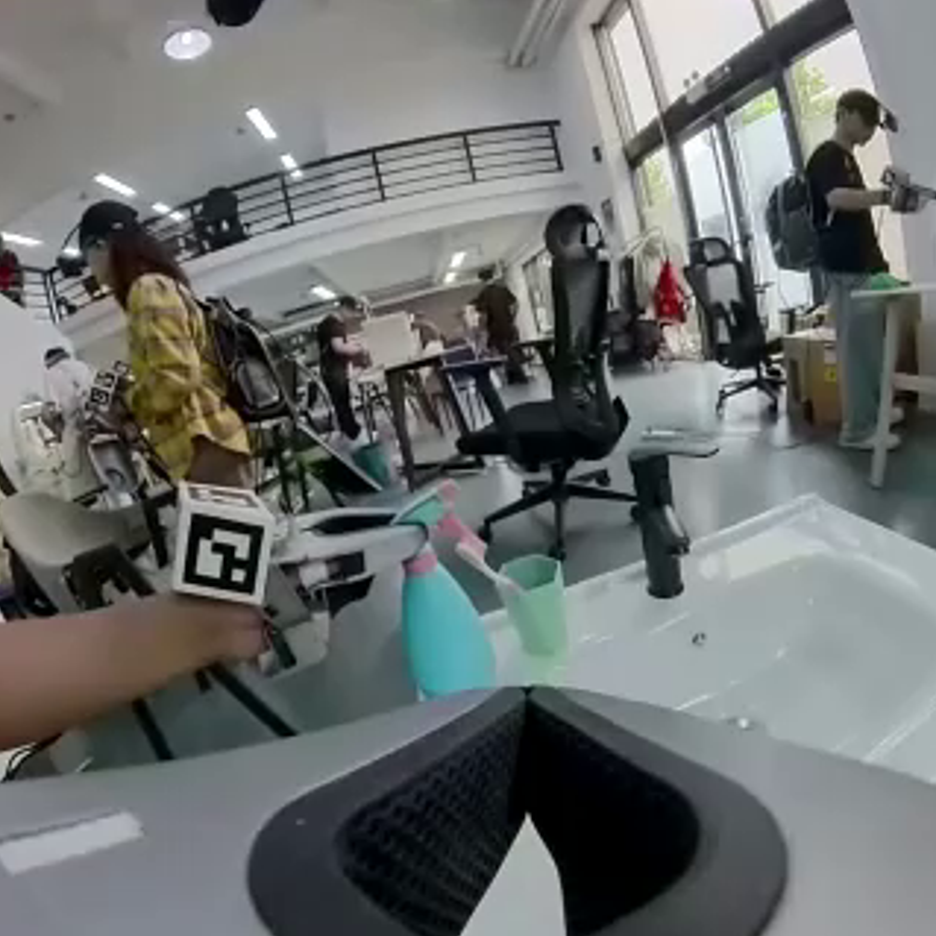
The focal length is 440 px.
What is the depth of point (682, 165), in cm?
398.8
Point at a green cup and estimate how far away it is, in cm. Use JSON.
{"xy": [535, 608], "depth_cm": 44.6}
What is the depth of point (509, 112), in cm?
531.7
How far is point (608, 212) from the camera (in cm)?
510.8
